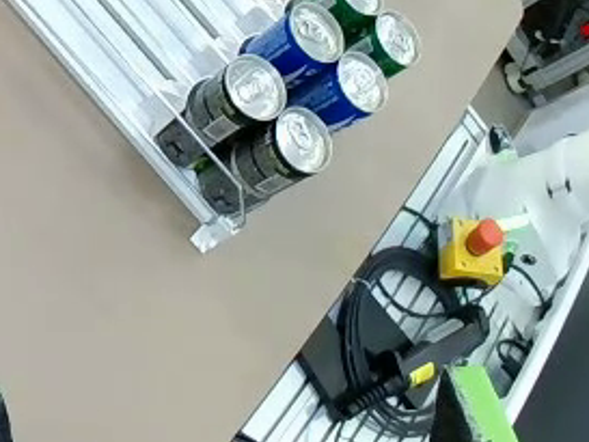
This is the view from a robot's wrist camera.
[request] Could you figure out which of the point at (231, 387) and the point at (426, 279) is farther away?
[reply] The point at (426, 279).
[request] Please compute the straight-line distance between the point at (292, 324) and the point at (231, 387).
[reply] 8.4 cm.
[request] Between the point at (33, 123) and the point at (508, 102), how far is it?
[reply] 233.6 cm.
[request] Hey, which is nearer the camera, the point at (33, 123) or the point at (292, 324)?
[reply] The point at (33, 123).
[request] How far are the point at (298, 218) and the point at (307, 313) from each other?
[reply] 8.8 cm.
